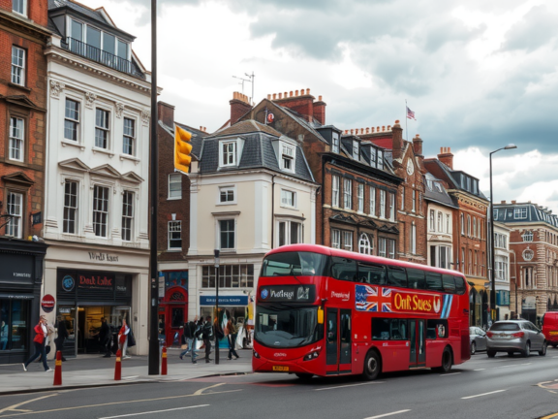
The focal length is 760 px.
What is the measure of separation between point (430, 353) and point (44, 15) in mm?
19572

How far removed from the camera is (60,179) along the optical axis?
3052 cm

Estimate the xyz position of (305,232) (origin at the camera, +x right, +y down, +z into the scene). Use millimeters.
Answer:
(1590, 1356, 45034)

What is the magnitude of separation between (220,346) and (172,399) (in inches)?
1090

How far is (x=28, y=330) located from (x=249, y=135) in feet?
61.9

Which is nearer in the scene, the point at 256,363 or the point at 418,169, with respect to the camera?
the point at 256,363

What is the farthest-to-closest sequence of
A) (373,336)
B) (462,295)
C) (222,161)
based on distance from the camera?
(222,161) > (462,295) > (373,336)

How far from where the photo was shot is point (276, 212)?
42812 mm

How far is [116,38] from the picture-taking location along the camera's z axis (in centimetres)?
3393

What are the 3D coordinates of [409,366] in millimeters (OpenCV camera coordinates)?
(4078, 4896, 23560)

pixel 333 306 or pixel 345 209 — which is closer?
pixel 333 306

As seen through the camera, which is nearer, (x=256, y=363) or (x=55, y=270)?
(x=256, y=363)

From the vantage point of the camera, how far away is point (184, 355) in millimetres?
33853

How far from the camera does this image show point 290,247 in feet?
66.7

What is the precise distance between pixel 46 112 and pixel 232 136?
1502 cm

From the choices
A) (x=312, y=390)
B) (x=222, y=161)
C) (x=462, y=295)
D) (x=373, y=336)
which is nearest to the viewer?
(x=312, y=390)

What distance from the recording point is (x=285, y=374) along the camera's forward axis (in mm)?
24336

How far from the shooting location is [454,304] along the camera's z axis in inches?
1042

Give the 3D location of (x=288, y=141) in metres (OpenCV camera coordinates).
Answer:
(0.55, -4.05, 44.85)

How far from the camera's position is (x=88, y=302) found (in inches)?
1269

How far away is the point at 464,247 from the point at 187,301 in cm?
3209

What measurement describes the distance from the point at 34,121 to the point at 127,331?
879cm

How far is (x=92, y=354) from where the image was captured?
1300 inches
